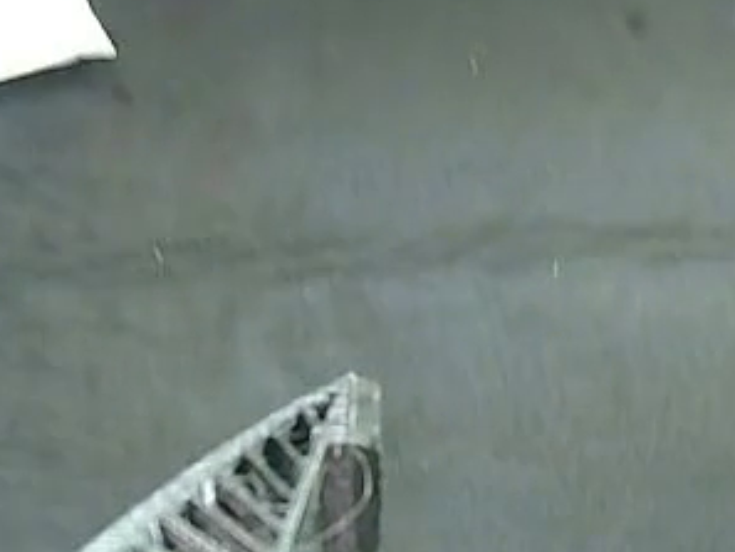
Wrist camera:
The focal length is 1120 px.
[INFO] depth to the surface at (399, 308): 12.0 in
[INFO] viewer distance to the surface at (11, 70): 12.2 in
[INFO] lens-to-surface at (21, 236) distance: 11.3 in
